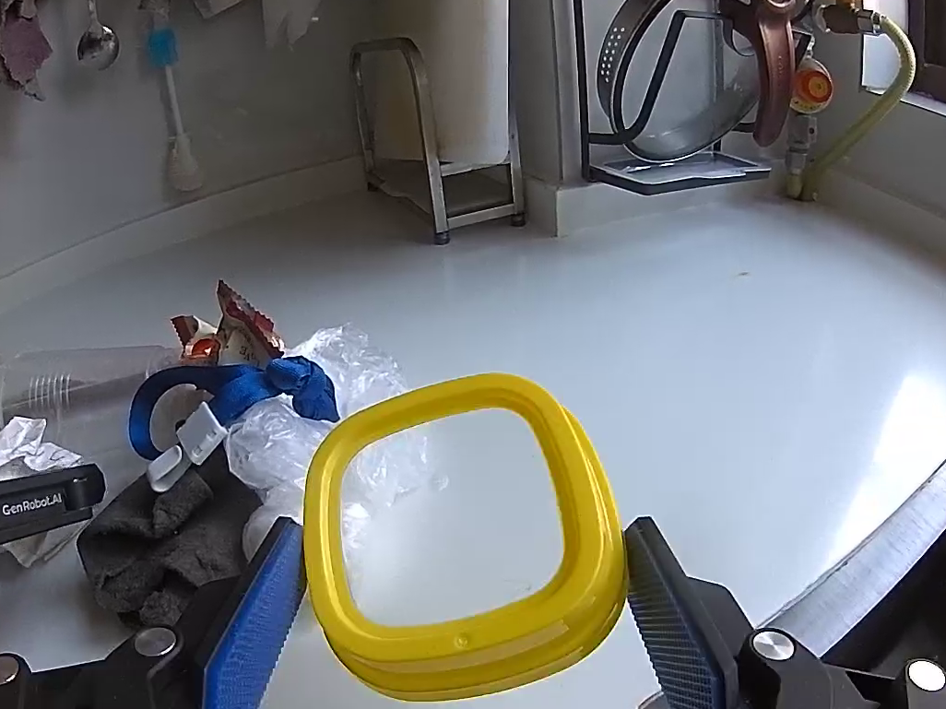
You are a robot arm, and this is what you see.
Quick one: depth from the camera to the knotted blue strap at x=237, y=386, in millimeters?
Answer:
Looks like 200 millimeters.
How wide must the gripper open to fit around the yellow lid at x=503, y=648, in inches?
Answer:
I'd estimate 2.5 inches.
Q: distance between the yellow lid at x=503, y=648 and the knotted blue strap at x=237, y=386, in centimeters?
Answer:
About 14.9 centimeters, straight-line.
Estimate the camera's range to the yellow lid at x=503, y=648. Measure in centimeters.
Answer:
Maybe 9.4 centimeters.
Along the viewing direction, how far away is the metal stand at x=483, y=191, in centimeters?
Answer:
45.0 centimeters, roughly.
